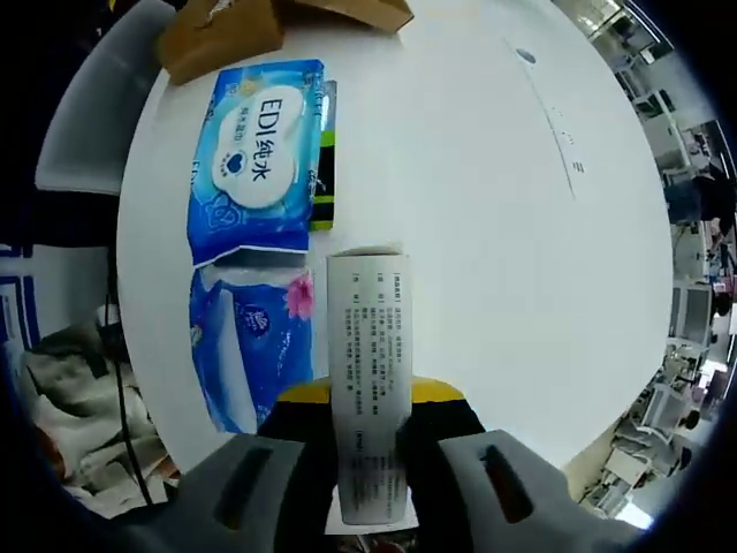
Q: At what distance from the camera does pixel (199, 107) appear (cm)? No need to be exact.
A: 18 cm
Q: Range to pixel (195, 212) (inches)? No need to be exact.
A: 6 in
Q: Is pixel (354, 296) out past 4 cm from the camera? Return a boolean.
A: True
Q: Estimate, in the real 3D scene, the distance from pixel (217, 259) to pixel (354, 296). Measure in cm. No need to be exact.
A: 13 cm
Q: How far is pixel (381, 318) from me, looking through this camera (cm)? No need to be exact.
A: 8 cm
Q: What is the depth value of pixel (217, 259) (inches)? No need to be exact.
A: 6 in
